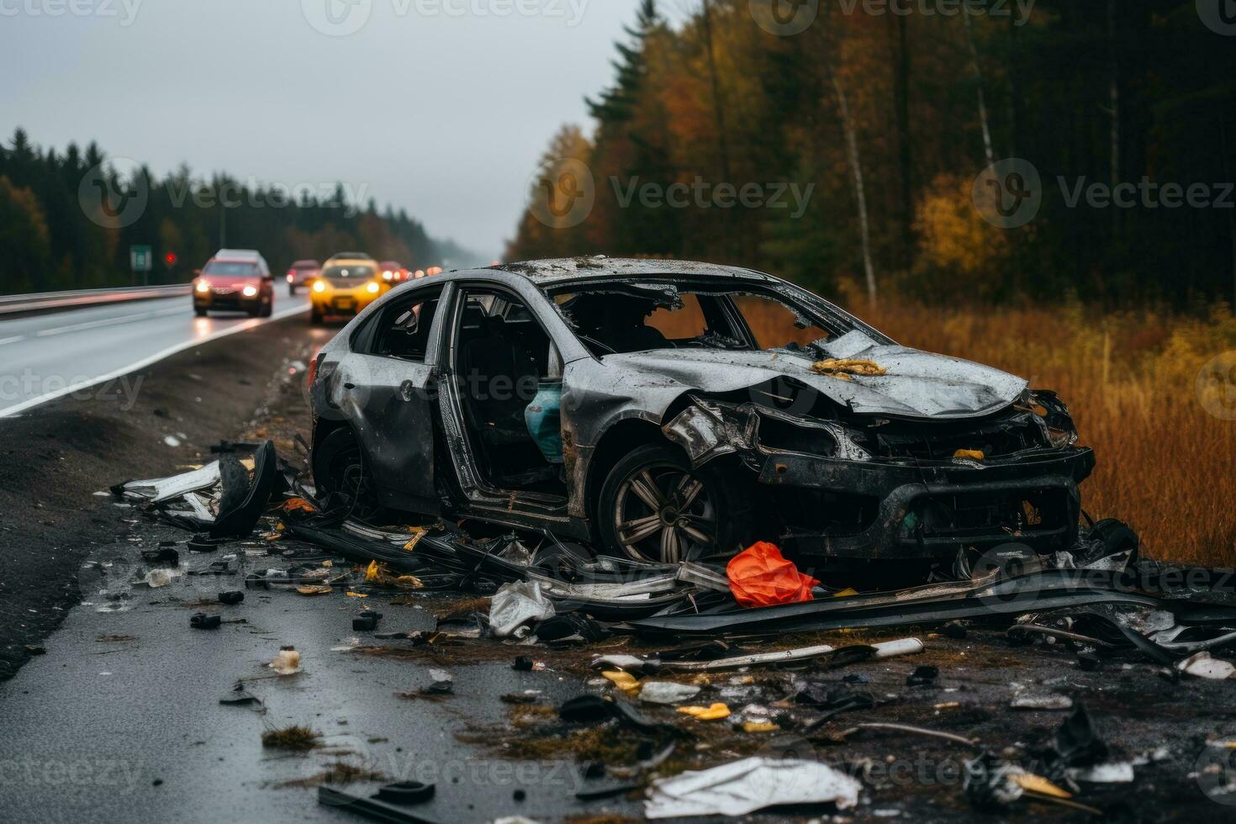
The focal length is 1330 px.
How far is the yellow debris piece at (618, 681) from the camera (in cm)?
504.3
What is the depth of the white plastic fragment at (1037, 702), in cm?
454.7
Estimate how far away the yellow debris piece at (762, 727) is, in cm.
441.4
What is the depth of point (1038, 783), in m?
3.70
